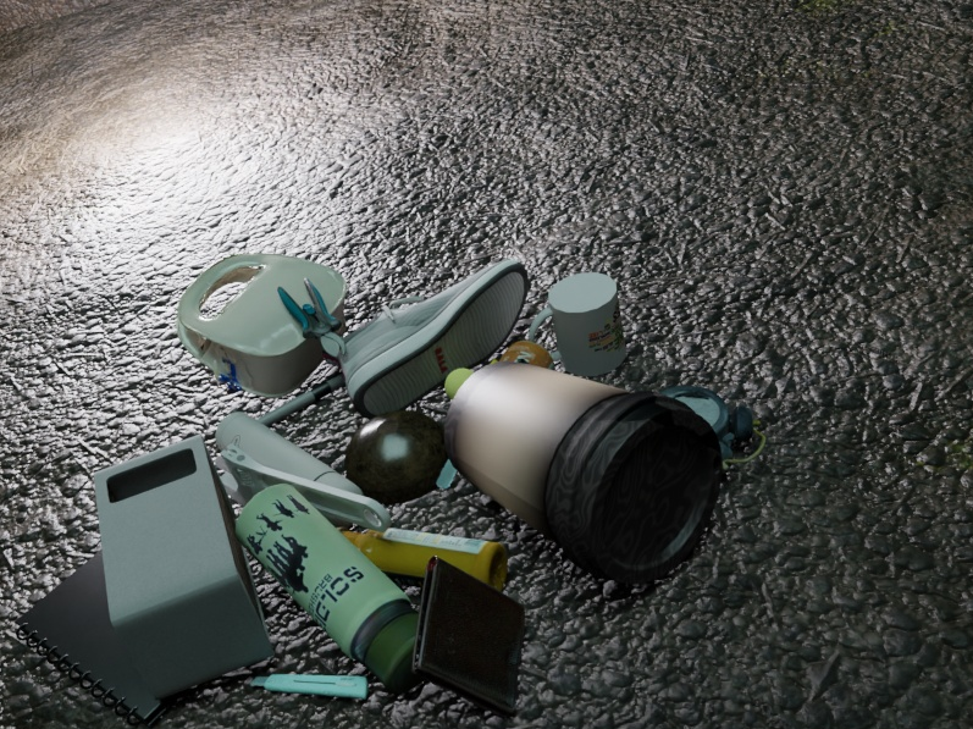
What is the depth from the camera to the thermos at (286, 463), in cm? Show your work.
Edges: (218, 424), (381, 531)
Physical size across the line of sight ≈ 21.2 cm
Apparent size = √((381 − 218)² + (531 − 424)²) = 195 px
Focal length ≈ 1120 px
Distance from the camera = focal length × physical size / apparent size = 1120 × 21.2 / 195 = 121.8 cm
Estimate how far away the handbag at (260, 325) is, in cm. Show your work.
Edges: (176, 321), (344, 321)
Physical size across the line of sight ≈ 21.2 cm
Apparent size = 344 − 176 = 168 px
Distance from the camera = focal length × physical size / apparent size = 1120 × 21.2 / 168 = 141.3 cm
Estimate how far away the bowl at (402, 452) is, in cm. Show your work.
Edges: (345, 457), (447, 457)
Physical size across the line of sight ≈ 11.0 cm
Apparent size = 447 − 345 = 102 px
Distance from the camera = focal length × physical size / apparent size = 1120 × 11.0 / 102 = 120.8 cm
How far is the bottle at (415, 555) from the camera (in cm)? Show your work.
Edges: (346, 538), (507, 560)
Physical size across the line of sight ≈ 15.6 cm
Apparent size = √((507 − 346)² + (560 − 538)²) = 162 px
Distance from the camera = focal length × physical size / apparent size = 1120 × 15.6 / 162 = 107.9 cm
